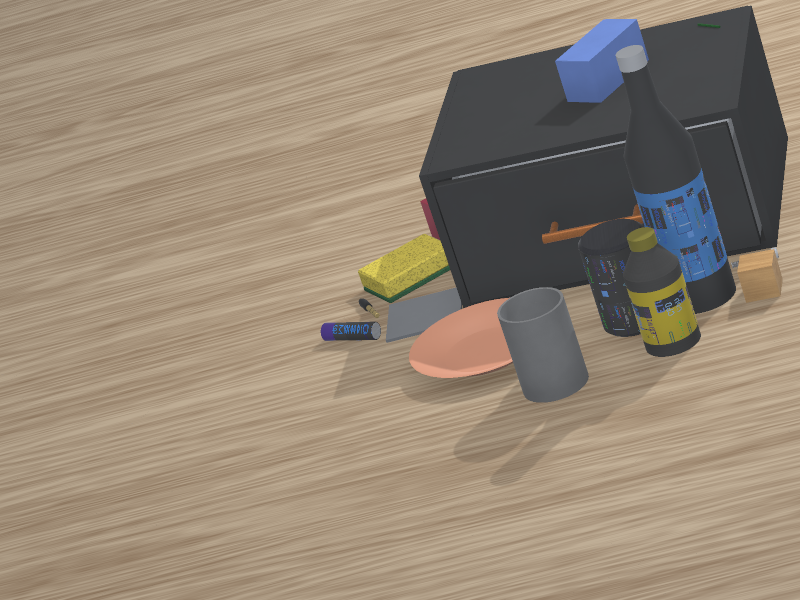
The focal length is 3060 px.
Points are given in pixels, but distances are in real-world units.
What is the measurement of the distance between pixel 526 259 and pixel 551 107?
0.592 feet

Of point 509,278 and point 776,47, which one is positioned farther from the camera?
point 776,47

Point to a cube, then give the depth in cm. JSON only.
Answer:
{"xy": [760, 275], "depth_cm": 328.8}

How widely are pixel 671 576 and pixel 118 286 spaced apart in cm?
118.8

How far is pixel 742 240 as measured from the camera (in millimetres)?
3391

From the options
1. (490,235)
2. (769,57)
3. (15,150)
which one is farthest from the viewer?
(15,150)

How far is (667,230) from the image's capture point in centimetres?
327.7

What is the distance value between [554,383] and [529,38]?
1.032 meters

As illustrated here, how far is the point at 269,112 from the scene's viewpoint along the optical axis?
422.0 centimetres

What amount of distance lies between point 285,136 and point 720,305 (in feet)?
3.203

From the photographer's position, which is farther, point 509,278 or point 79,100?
point 79,100

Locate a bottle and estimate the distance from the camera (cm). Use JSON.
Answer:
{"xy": [673, 187], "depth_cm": 325.2}

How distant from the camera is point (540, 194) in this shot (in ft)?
11.162

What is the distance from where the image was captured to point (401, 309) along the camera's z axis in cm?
354.3

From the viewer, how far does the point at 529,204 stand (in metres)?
3.410

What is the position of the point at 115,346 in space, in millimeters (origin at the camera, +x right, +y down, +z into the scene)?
(-344, 56, 3702)

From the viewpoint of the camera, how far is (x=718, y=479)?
9.852ft

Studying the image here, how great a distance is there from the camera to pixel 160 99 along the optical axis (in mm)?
4393

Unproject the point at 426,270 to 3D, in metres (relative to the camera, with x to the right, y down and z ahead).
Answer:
(0.031, -0.035, 3.586)
